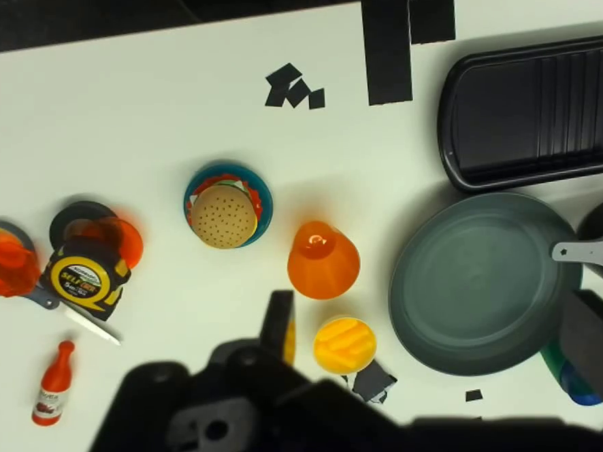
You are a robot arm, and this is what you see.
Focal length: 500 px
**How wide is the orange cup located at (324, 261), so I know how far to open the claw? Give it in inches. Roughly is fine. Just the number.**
3

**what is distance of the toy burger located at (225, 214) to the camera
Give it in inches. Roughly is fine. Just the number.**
20

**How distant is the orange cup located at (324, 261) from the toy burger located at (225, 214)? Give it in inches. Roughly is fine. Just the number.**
5

